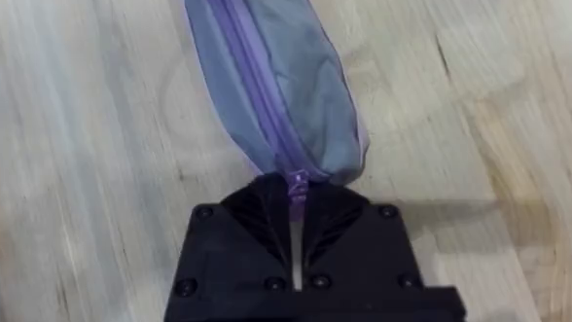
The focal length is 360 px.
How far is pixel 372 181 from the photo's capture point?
250mm

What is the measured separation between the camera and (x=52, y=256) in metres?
0.295

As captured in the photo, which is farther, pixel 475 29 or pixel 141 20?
pixel 141 20

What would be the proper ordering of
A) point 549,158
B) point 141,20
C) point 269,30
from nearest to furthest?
point 269,30
point 549,158
point 141,20

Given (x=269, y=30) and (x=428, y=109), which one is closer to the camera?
(x=269, y=30)

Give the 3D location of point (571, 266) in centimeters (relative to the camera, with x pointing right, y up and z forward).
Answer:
(18.2, -6.7, 22.4)

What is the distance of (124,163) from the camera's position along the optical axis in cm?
28.7

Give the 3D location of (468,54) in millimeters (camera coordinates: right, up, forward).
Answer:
(126, 73, 243)

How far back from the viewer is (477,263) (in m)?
0.234

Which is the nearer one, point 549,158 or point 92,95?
point 549,158

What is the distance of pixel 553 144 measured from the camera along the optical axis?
9.05 inches

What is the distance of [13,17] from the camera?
1.033ft

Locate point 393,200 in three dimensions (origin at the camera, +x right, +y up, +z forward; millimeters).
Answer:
(75, -28, 247)

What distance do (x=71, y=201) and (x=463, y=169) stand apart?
30.2cm

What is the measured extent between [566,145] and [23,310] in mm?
426

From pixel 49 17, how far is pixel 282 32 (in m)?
0.234

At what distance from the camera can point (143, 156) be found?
0.934 ft

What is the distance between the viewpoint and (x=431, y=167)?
24.3cm

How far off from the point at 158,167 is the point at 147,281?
8.8 cm

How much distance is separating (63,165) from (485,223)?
1.066ft

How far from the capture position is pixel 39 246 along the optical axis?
29.8 centimetres

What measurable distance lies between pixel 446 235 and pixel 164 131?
0.221 m

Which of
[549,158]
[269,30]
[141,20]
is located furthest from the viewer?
[141,20]
